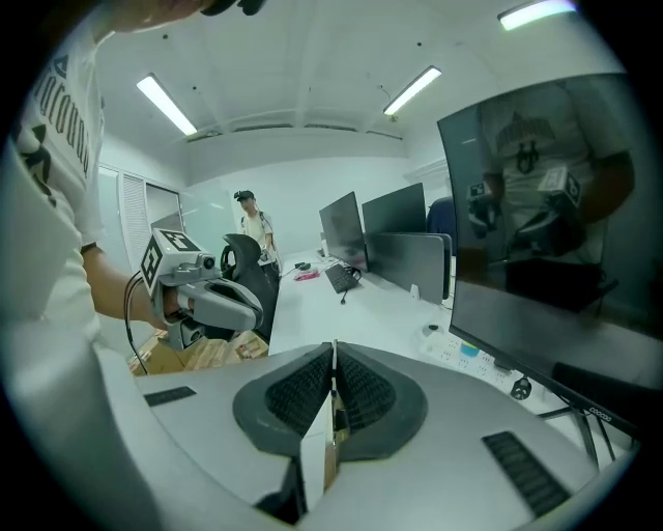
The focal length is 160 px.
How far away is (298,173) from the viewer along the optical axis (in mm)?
2776

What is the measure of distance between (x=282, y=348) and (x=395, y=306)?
0.432 meters

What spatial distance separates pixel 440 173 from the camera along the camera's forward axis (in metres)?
2.814

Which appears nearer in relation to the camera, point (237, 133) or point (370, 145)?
point (237, 133)

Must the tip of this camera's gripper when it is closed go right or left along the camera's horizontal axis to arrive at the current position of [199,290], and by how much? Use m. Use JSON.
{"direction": "left", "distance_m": 0.150}

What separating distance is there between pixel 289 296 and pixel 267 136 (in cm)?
349.8

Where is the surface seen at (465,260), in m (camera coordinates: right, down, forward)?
(0.199, -0.008, 0.197)

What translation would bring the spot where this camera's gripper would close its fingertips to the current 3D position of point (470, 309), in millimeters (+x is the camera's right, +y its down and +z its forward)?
(228, 18, 96)

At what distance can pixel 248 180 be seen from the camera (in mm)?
2534

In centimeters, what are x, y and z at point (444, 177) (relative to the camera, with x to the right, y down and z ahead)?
(248.8, -200.2, 283.4)

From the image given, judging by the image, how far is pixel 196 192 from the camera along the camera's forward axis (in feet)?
7.426

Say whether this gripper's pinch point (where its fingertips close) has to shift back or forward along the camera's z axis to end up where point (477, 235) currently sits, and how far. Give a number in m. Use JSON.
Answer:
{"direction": "forward", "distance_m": 0.063}

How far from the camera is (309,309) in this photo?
0.675 meters

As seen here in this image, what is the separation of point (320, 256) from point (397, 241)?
1.266 m

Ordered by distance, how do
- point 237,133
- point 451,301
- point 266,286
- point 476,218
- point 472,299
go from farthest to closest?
point 237,133 → point 266,286 → point 451,301 → point 472,299 → point 476,218

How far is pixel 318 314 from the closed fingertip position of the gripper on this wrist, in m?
0.539

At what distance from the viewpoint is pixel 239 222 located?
2.567m

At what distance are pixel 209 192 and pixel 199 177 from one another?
0.443m

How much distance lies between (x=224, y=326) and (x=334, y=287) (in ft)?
2.268

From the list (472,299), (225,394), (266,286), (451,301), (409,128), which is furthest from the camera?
(409,128)

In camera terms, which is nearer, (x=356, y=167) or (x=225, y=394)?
(x=225, y=394)

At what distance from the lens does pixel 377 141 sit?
318.0cm

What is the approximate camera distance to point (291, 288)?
0.965m

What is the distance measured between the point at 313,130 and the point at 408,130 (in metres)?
2.429

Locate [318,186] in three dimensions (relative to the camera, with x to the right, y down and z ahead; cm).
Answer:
(-33.3, -159.3, 290.1)

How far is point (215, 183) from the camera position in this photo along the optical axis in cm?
236.2

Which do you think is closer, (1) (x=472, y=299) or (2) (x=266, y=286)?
(1) (x=472, y=299)
